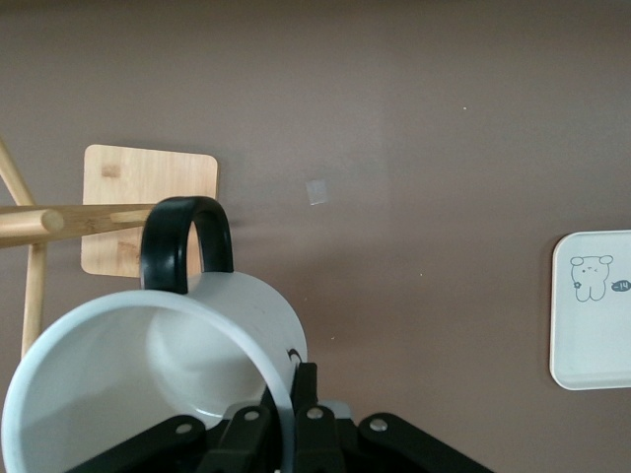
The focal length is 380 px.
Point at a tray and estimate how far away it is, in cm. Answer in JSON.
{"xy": [590, 337], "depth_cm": 52.2}
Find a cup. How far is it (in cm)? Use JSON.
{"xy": [195, 345], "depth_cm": 19.5}
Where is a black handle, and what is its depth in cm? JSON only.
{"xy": [165, 234], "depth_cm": 12.9}
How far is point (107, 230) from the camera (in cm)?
34.1
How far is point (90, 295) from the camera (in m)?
0.49
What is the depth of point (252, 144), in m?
0.48
